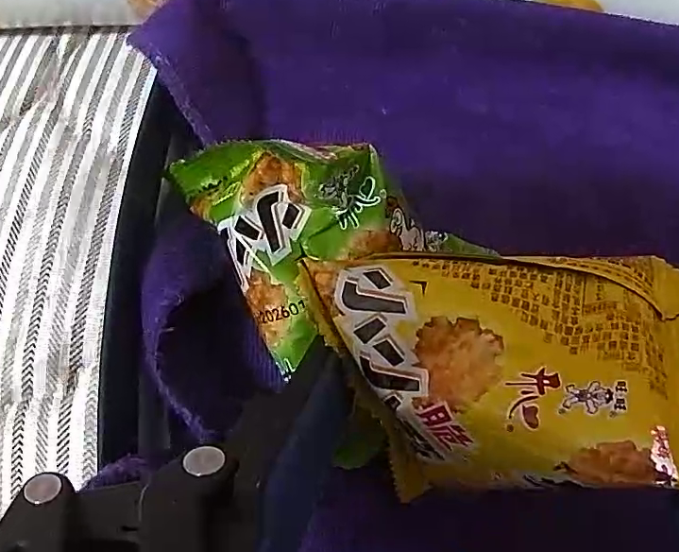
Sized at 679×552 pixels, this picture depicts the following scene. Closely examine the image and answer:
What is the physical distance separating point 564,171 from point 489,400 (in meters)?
0.127

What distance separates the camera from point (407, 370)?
95 mm

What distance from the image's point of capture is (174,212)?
14.8cm

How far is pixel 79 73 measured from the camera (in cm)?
20.0

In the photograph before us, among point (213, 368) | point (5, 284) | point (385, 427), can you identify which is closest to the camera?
point (385, 427)

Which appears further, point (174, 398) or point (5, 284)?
point (5, 284)

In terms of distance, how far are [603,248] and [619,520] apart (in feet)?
0.291

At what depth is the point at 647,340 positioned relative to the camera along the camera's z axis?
8.1 centimetres

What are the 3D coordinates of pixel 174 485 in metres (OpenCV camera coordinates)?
(-0.024, 0.029, 0.076)

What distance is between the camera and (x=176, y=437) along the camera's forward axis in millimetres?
123

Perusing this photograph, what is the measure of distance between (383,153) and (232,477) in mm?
129

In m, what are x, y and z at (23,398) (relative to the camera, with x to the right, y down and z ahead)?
(-0.097, 0.038, 0.153)

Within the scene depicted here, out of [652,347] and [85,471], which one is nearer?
[652,347]

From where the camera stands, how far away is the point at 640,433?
0.073 meters

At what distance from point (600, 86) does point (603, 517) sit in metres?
0.154

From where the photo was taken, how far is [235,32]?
17.8cm

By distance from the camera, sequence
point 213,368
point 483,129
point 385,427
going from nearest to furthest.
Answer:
point 385,427, point 213,368, point 483,129

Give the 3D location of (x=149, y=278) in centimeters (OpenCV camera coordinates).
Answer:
(-4.6, 0.2, 13.5)

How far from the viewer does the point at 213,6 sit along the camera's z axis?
0.169 meters

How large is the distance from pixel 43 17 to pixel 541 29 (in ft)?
0.627

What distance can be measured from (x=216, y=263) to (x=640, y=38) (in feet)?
0.555

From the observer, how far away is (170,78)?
15.5 cm

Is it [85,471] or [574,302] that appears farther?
[85,471]
